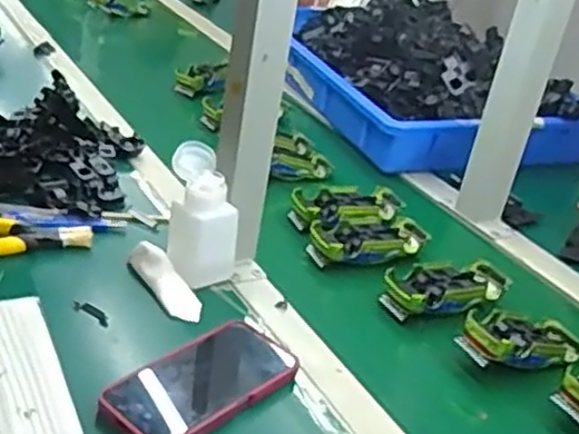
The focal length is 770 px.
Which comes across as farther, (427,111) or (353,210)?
(427,111)

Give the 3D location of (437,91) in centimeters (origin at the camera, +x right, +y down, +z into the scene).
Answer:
(19.3, -16.5, 106.9)

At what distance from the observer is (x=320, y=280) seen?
82.8 cm

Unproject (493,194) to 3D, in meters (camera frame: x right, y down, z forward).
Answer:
(0.239, -0.026, 0.951)

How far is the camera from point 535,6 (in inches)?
32.96

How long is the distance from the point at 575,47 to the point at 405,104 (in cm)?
100.7

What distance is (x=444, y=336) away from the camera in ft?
2.461

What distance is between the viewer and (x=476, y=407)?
724 mm

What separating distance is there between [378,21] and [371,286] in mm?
507

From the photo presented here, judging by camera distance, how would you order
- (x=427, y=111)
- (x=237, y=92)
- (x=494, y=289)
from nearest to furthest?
(x=237, y=92) < (x=494, y=289) < (x=427, y=111)

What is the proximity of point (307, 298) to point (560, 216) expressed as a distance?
40.0 centimetres

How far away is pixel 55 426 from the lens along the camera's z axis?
1.844 feet

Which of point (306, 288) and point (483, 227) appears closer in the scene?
point (306, 288)

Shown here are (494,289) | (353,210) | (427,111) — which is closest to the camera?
(494,289)

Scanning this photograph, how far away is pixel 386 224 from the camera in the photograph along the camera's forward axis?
88.6 cm

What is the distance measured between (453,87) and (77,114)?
49.7 centimetres

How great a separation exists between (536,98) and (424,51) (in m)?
0.251

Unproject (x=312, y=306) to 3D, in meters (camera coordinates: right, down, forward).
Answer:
(0.023, 0.094, 0.810)

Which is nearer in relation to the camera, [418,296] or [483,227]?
[418,296]

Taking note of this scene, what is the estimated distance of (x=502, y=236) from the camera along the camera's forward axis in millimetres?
940

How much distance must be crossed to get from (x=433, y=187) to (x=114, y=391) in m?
0.576

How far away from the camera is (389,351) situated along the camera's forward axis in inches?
30.32

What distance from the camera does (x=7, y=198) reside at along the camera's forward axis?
83.9cm
